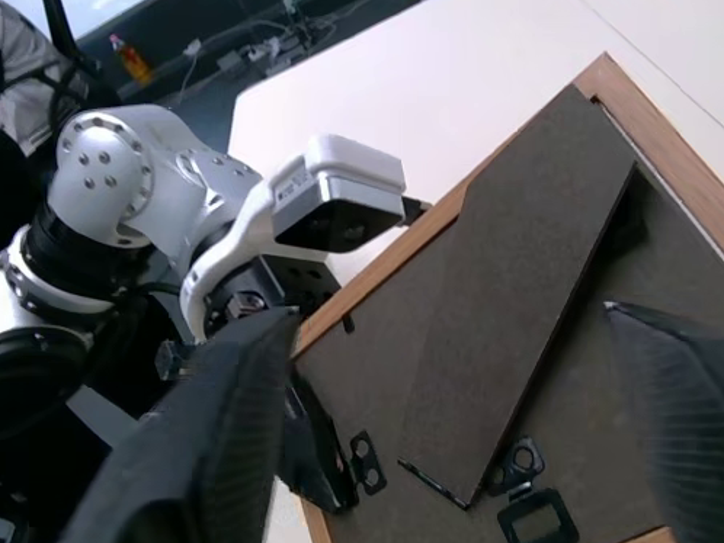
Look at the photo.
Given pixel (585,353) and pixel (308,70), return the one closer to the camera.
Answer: pixel (585,353)
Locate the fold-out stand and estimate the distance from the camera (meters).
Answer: (518,307), 0.160 meters
